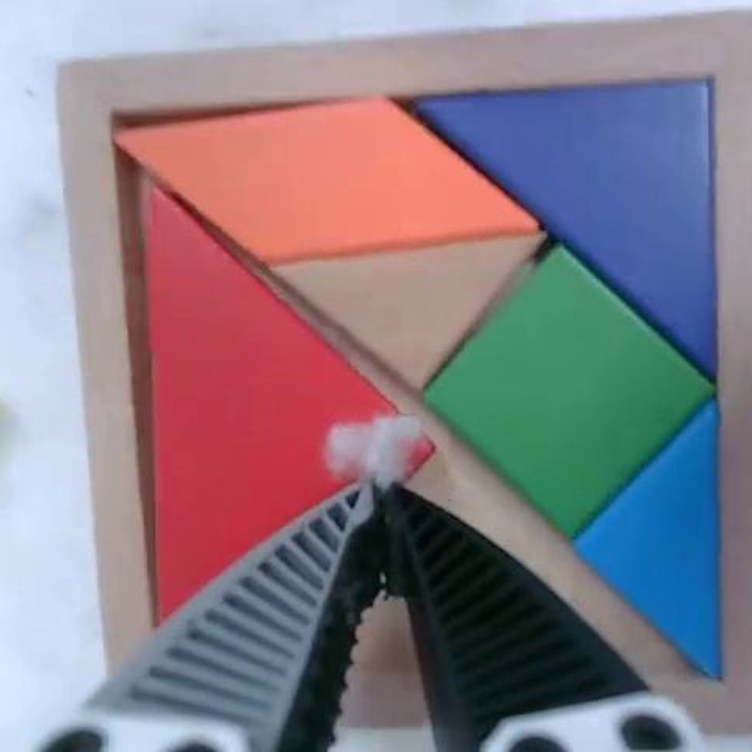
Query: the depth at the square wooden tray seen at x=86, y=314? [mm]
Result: 135mm
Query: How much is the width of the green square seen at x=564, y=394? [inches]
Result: 1.4in
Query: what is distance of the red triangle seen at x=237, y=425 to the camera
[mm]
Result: 128mm
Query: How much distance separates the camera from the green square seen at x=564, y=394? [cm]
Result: 12.1cm
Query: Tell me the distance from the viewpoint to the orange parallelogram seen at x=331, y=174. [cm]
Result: 12.1cm
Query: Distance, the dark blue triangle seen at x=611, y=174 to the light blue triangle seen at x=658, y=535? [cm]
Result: 6.1cm
